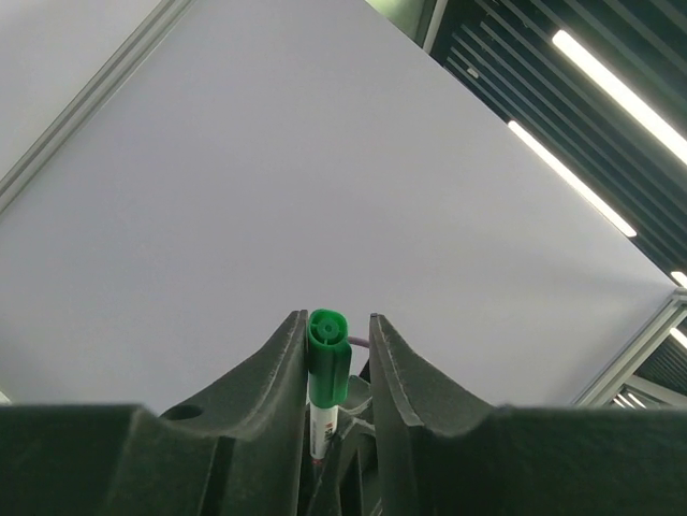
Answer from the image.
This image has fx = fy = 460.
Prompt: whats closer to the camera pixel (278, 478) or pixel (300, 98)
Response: pixel (278, 478)

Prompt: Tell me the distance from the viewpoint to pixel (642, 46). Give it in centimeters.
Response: 213.3

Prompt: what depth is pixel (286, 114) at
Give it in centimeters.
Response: 85.4

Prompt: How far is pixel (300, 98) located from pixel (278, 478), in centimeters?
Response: 84.4

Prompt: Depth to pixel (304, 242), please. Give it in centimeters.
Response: 84.6

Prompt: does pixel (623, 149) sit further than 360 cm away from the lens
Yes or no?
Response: no

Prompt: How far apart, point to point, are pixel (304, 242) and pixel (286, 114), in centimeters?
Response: 23.8

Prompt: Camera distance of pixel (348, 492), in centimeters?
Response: 21.2

